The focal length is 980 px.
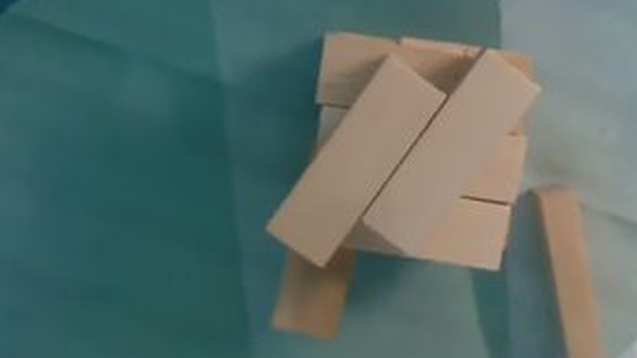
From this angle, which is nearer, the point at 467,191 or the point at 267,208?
the point at 467,191

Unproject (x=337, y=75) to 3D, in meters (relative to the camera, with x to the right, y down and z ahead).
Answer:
(0.007, -0.037, 0.355)

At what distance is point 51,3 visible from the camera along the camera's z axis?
16.85 inches

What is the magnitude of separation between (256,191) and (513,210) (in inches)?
4.48

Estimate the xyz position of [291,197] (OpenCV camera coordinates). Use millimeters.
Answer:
(-9, 6, 346)

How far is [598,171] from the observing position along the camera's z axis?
0.427 meters

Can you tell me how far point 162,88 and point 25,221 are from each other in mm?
83

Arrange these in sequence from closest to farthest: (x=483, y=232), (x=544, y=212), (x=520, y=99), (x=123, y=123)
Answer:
1. (x=520, y=99)
2. (x=483, y=232)
3. (x=544, y=212)
4. (x=123, y=123)

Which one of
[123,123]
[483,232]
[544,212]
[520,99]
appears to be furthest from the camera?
[123,123]

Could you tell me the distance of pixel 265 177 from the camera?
17.09 inches

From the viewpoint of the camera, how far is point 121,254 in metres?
0.442

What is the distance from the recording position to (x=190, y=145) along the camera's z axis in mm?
434

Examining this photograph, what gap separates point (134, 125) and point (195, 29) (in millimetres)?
49

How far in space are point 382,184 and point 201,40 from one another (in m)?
0.124

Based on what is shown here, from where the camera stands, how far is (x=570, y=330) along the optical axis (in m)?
0.413

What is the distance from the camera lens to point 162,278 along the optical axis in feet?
1.453

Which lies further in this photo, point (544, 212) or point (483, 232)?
point (544, 212)

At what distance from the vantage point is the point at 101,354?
44.9 cm

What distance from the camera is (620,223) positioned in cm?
42.9

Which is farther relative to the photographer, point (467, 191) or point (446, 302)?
point (446, 302)

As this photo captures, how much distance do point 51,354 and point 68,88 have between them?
118mm

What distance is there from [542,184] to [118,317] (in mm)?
196

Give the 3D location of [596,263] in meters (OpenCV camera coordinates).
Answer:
(0.125, 0.038, 0.432)
